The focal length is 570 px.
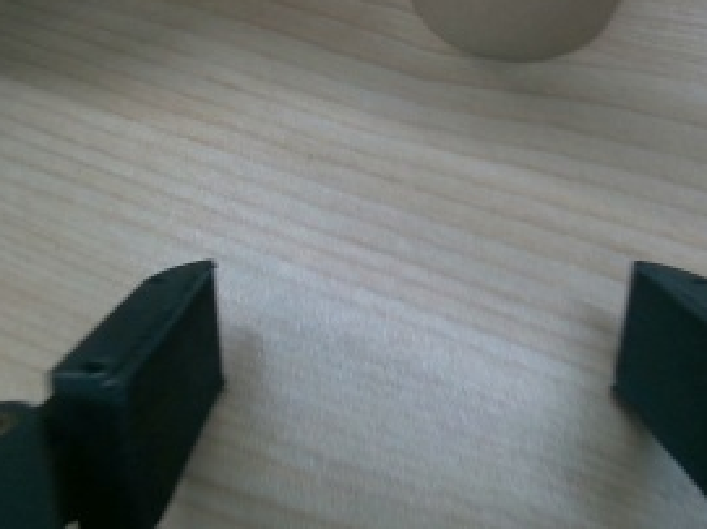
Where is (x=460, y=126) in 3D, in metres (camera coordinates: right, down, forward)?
(0.026, -0.033, 0.134)

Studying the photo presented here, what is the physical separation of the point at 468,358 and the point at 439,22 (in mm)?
84

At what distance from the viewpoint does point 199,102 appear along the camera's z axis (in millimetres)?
143

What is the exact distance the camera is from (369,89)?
0.140 m

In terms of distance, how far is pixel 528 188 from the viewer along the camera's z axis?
0.414 ft

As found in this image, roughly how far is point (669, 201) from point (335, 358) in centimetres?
8.1

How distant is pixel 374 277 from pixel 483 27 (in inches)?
2.55

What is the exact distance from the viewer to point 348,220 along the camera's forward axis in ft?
0.414

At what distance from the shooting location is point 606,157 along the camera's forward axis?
12.8 cm

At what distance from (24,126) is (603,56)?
147 millimetres

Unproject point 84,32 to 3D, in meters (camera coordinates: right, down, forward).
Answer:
(-0.073, -0.064, 0.155)

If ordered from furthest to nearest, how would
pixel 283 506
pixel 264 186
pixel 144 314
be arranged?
pixel 264 186, pixel 283 506, pixel 144 314

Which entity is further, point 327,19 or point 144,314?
point 327,19

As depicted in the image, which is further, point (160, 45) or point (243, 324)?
point (160, 45)

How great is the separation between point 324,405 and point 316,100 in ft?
0.244

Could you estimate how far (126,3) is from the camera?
159 mm

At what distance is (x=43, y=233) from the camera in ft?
0.429

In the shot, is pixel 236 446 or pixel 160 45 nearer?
pixel 236 446

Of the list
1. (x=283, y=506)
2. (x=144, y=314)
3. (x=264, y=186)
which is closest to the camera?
(x=144, y=314)

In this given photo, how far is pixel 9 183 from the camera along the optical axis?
0.449 feet

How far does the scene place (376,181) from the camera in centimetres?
13.0

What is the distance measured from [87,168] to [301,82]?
56 millimetres

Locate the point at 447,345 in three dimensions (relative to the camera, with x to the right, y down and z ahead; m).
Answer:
(0.019, 0.016, 0.113)
